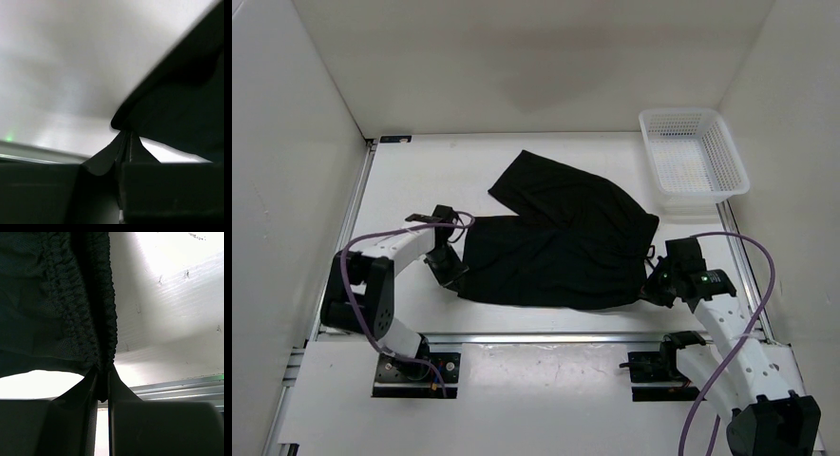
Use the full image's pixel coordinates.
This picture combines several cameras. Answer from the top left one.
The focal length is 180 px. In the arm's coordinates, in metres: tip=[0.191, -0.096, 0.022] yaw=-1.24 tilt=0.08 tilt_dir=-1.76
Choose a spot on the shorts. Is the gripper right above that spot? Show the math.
Shorts: pixel (213, 107)
Going straight down, the gripper lands at: (127, 119)
Gap right in the image ≈ 0.070 m
Gap up in the image ≈ 0.013 m
Image right, in the arm's axes = (cos(yaw), sin(yaw)) = (cos(-1.24), sin(-1.24)) = (0.325, -0.946)
Image up, in the arm's axes = (-sin(yaw), cos(yaw)) = (0.946, 0.325)
Move = gap right × image right + gap up × image up = 0.070 × (0.325, -0.946) + 0.013 × (0.946, 0.325) = (0.035, -0.062) m
New position = tip + move = (0.191, -0.096) + (0.035, -0.062) = (0.226, -0.158) m
Length of the move = √(0.035² + (-0.062)²) = 0.071 m
Lined up (within 0.02 m)? 0.071 ≥ 0.02, so no
